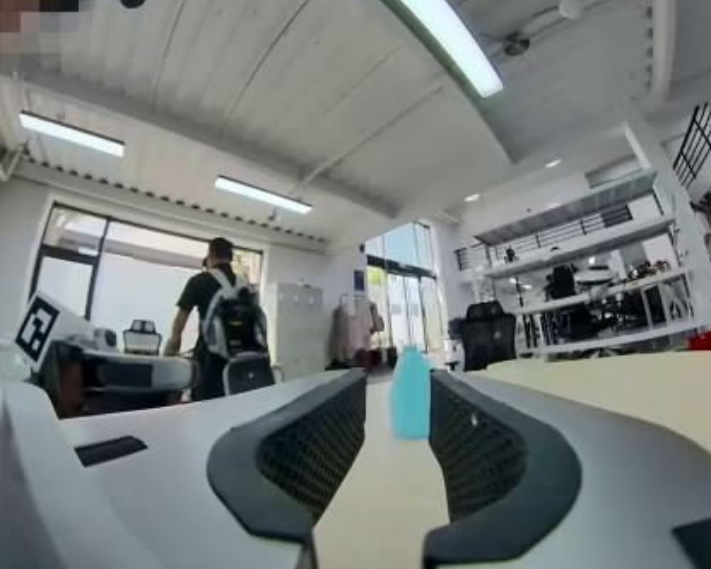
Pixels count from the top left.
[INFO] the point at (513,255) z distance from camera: 2.32 metres.
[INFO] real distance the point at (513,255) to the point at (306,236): 3.79 metres.
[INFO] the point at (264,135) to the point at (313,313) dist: 2.89 metres.
